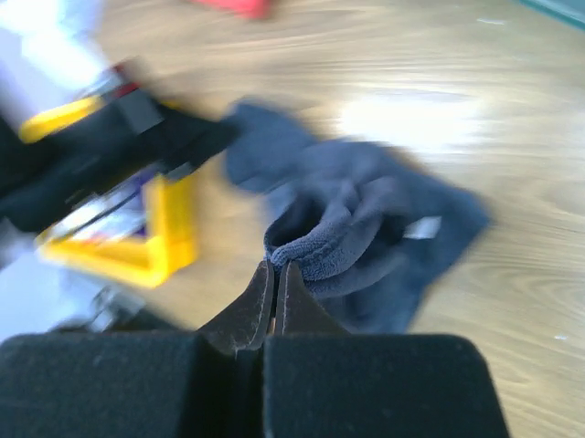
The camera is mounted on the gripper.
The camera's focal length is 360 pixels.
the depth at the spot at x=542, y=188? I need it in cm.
It's roughly 25.7 cm from the lens.

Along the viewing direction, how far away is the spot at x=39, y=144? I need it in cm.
About 22.6 cm.

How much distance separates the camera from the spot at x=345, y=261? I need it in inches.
Approximately 7.2 in.

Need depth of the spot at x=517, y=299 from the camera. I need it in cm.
Its depth is about 27.4 cm.

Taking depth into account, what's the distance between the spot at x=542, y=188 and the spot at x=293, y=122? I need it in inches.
9.0 in

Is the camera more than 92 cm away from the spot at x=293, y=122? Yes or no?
no

